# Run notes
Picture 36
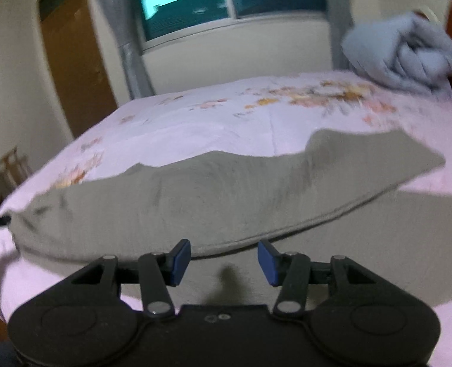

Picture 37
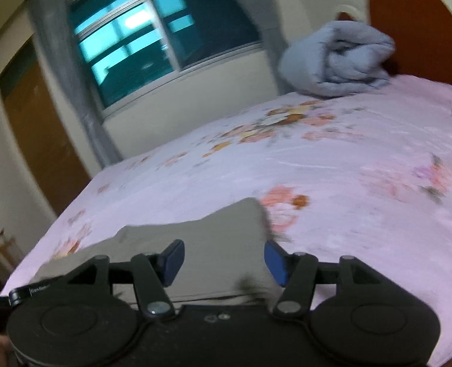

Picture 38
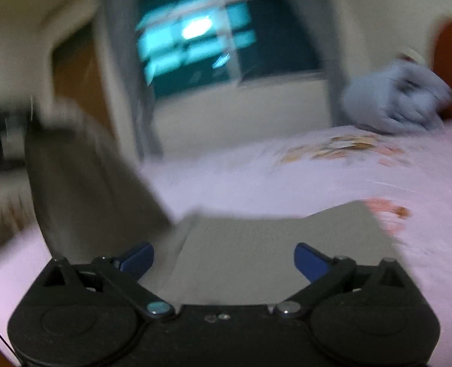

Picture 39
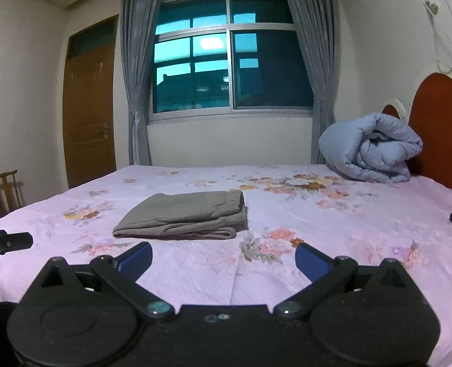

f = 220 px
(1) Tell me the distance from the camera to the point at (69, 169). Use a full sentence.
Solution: From the look of it, the point at (69, 169) is 2.21 m from the camera.
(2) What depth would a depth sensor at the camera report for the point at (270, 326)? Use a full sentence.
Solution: From the look of it, the point at (270, 326) is 0.05 m from the camera.
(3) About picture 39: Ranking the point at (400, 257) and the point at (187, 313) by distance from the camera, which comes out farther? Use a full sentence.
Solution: Of the point at (400, 257) and the point at (187, 313), the camera is farther from the point at (400, 257).
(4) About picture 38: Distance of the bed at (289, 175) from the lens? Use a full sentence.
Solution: The distance between the lens and the bed at (289, 175) is 0.56 m.
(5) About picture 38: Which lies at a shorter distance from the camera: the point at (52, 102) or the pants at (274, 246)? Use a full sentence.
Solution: Between the point at (52, 102) and the pants at (274, 246), the one closer to the camera is the pants at (274, 246).
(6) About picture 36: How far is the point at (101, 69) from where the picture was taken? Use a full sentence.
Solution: Relative to the camera, the point at (101, 69) sits at a depth of 1.67 m.
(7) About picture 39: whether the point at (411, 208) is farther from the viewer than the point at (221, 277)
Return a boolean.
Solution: true
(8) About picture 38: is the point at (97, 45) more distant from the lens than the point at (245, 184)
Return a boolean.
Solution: true
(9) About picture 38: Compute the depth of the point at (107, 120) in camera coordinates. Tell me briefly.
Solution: The depth of the point at (107, 120) is 1.92 m.
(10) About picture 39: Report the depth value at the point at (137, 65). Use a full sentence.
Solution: The z-distance from the camera to the point at (137, 65) is 1.78 m.
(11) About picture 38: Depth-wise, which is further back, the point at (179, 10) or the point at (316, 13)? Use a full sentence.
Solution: Of the pair the point at (179, 10) and the point at (316, 13), the one farther out is the point at (179, 10).
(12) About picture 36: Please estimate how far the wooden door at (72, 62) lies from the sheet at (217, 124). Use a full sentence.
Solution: The wooden door at (72, 62) and the sheet at (217, 124) sit about 2.17 m from each other.
